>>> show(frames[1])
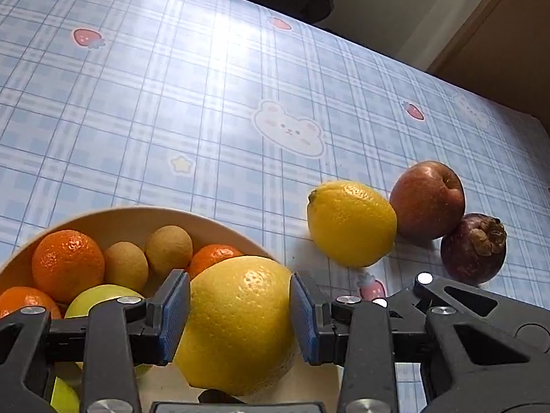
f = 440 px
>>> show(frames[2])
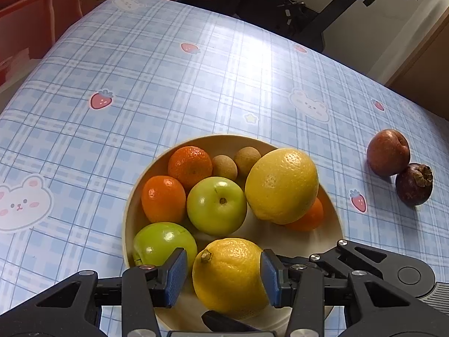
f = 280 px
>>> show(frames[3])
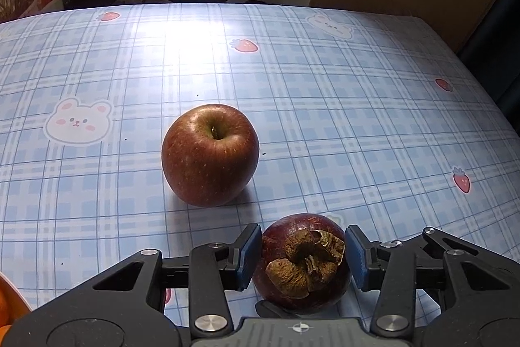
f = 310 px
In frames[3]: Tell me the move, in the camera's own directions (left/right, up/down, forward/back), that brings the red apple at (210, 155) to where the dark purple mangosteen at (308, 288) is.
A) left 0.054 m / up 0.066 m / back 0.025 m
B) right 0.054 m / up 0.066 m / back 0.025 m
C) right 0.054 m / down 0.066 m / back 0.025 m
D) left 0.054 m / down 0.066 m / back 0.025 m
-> C)
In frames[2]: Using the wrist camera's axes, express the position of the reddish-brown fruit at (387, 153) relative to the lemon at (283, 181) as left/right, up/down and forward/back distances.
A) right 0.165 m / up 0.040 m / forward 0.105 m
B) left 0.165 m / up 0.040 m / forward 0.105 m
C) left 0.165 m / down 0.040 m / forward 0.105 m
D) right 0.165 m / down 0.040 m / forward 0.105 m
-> A)
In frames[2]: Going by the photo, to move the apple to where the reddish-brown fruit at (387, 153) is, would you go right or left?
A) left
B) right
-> B)
